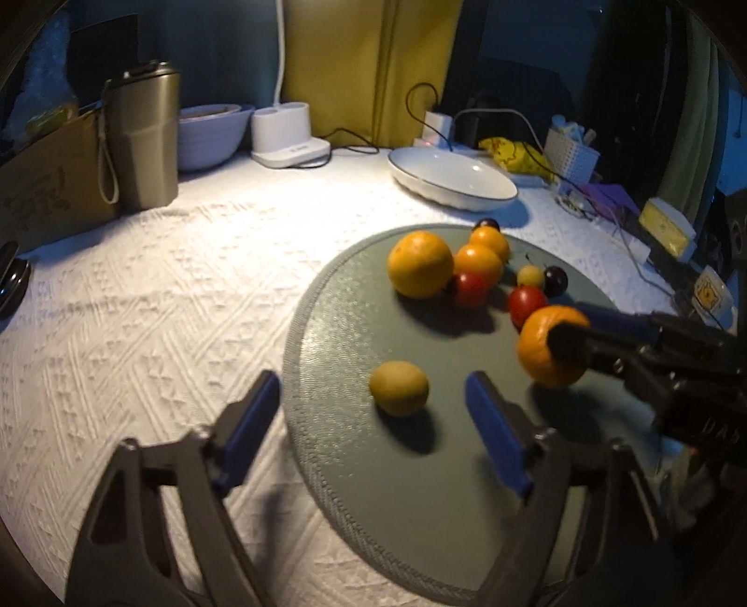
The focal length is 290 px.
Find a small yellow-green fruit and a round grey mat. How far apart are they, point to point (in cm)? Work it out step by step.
Small yellow-green fruit: at (399, 387), depth ≈ 11.9 cm
Round grey mat: at (354, 467), depth ≈ 11.2 cm
Gap in the image plane ≈ 4.1 cm
Depth gap = 11.9 - 11.2 = 0.7 cm
Distance = sqrt(gap in the image plane^2 + depth gap^2) = sqrt(4.1^2 + 0.7^2) = 4.2 cm
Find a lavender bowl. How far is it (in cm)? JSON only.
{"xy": [210, 136], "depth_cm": 26.8}
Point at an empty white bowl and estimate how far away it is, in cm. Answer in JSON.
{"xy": [450, 177], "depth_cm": 37.2}
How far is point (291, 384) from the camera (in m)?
0.14
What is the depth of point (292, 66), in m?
0.31
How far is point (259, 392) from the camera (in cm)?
9.3
